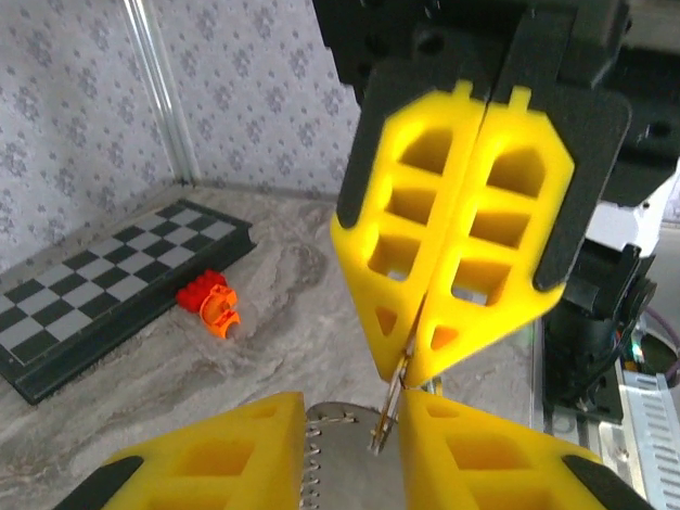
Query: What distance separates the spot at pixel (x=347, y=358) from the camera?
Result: Its depth is about 489 millimetres.
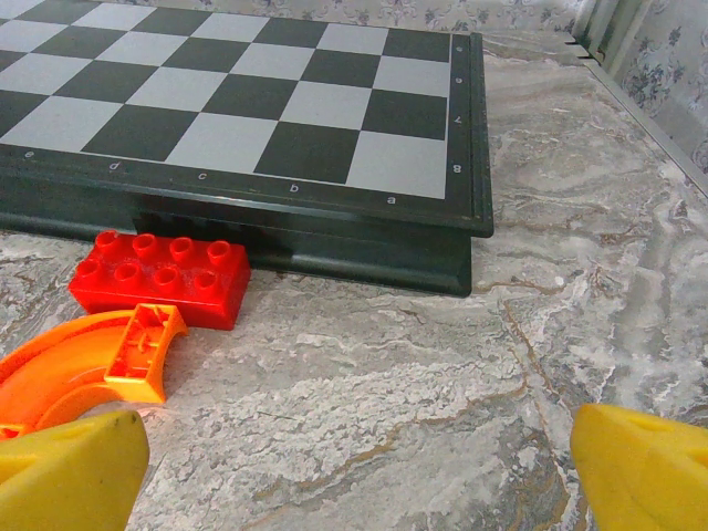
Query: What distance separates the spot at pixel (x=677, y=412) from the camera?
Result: Its depth is about 161 millimetres.
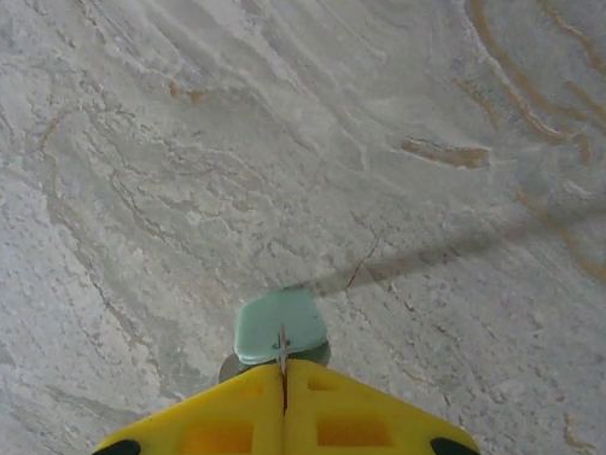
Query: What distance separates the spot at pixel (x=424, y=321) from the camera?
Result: Its depth is about 141 millimetres.
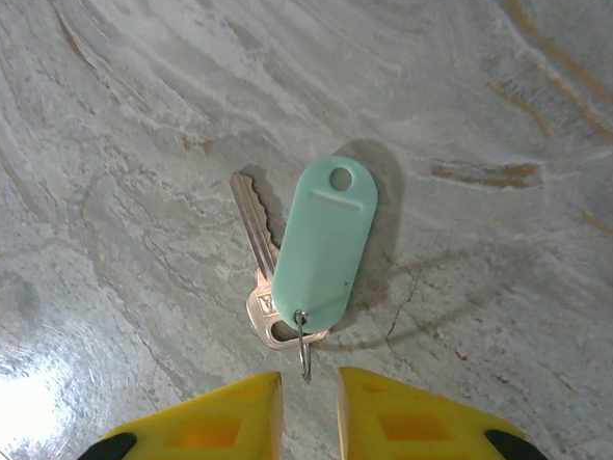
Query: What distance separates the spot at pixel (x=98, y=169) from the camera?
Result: Its depth is about 138 millimetres.
